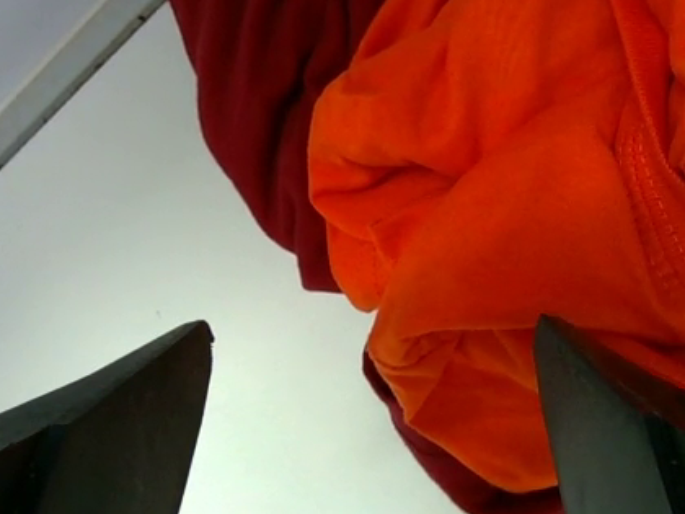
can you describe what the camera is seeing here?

a bright orange piece of fabric, probably clothing, is bunched up with dark red fabric showing from under it on a white surface. two dark gripper fingers poke in from the bottom left and bottom right, and there's a pale edge or rail in the top left corner.

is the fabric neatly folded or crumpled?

it's crumpled, with loose folds and wrinkles.

remaining gripper advance to the orange shirt @ <555, 147>? Answer in m. Leave out the unit.

0.045

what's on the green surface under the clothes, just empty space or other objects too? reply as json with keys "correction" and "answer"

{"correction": "the surface is white, not green", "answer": "apart from the fabric, the visible part of the surface looks empty"}

Left or right of the gripper: the point @ <261, 33>?

left

